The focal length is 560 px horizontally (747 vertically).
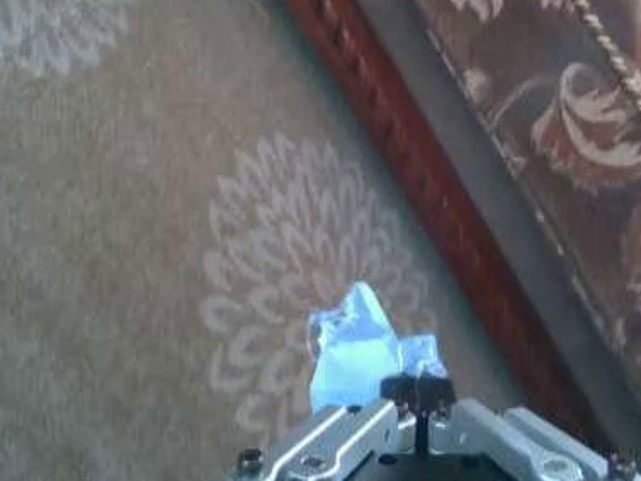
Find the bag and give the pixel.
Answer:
(359,340)

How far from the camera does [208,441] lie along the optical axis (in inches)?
23.64

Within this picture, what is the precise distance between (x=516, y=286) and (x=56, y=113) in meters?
0.63

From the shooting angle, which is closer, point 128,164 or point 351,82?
point 128,164

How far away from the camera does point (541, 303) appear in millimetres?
826

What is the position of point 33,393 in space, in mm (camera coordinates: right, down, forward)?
(-242, 97, 512)

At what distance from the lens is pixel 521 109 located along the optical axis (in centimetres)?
63.4

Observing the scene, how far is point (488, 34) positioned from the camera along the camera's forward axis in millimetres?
617

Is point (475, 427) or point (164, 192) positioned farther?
point (164, 192)

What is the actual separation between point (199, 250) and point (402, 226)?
0.40 m

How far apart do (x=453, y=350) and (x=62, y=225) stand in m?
0.61

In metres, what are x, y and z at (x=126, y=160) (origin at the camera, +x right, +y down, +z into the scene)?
(-0.210, -0.067, 0.639)

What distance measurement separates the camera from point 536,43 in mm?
604

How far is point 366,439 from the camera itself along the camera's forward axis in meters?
0.16

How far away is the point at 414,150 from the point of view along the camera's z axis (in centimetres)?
79.9

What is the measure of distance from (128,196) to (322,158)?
32.1cm

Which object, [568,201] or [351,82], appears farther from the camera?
[351,82]

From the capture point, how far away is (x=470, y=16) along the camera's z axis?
617mm
